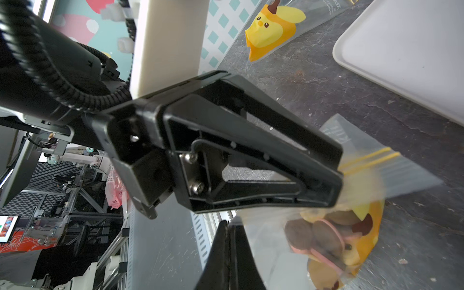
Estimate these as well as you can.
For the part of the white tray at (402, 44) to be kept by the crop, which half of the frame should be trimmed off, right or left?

left

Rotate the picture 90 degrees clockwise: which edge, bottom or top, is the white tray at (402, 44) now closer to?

bottom

